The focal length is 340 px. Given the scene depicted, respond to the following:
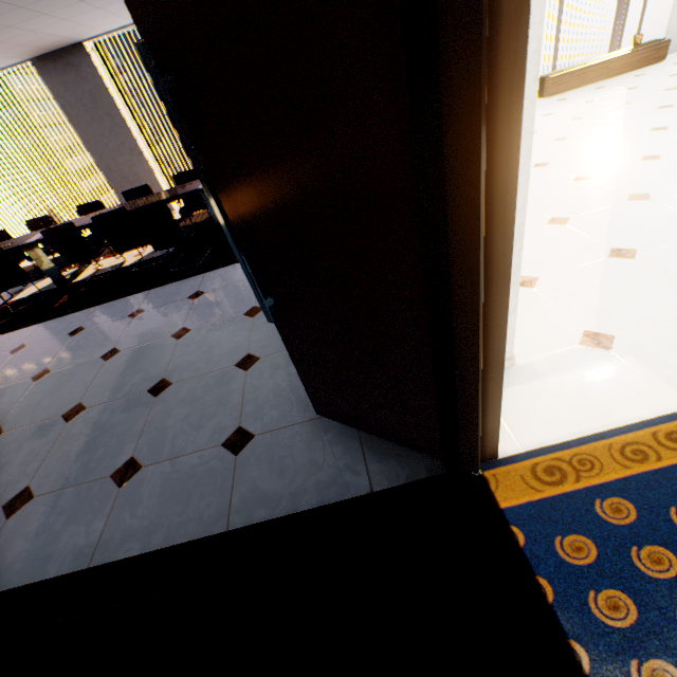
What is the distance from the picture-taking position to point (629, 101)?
543cm

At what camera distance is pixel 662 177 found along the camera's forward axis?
10.8ft

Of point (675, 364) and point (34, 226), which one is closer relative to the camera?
point (675, 364)

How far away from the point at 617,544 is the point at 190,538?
1.86 metres

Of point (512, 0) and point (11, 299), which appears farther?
point (11, 299)

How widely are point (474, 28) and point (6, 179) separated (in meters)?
82.1

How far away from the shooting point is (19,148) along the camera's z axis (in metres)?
53.7

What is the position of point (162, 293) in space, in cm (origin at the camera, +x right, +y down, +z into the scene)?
(-220, -56, 422)

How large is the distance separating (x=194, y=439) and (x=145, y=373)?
3.59 feet

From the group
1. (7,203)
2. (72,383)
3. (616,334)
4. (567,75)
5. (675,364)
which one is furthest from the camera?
(7,203)

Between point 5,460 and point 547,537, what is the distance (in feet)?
11.6

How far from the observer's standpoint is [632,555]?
123cm

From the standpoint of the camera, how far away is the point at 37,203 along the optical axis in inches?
2306

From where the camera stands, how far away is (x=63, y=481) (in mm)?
2221

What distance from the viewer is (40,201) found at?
58.4m

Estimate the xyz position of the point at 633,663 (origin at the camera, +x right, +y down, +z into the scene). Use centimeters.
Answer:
(90, 100, 104)

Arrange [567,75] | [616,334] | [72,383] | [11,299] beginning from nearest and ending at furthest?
[616,334]
[72,383]
[11,299]
[567,75]

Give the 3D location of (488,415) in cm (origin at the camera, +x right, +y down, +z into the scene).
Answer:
(62, 32, 141)

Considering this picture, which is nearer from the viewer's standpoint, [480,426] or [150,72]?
[150,72]

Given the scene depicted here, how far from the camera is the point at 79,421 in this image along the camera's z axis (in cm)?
267

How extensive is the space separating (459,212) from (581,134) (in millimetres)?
5657

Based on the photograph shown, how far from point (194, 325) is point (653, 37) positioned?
433 inches

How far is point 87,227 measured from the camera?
500 cm
